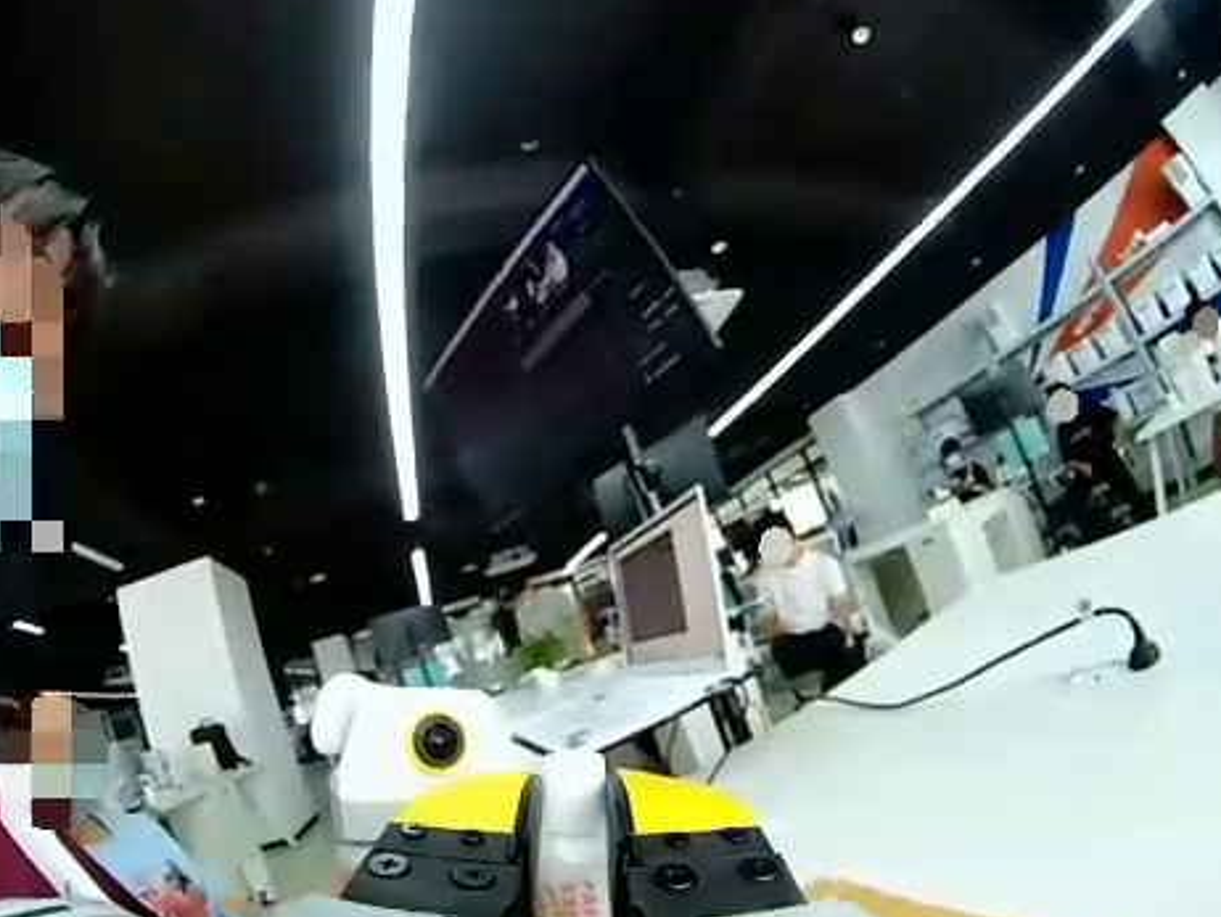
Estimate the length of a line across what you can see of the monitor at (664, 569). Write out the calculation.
Actual span ≈ 21.4 cm
Opposite edges: (657, 516), (678, 660)
Span in the image = √((678 − 657)² + (660 − 516)²) = 146 px
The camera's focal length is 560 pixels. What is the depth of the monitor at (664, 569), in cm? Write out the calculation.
Depth = focal length × actual span ÷ span in the image = 560 × 21.4 ÷ 146 = 82.1 cm
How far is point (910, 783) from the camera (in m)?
0.35
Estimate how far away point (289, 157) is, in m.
1.85
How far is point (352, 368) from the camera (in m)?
3.26
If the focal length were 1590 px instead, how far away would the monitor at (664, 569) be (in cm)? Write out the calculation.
Depth = focal length × actual span ÷ span in the image = 1590 × 21.4 ÷ 146 = 233.1 cm
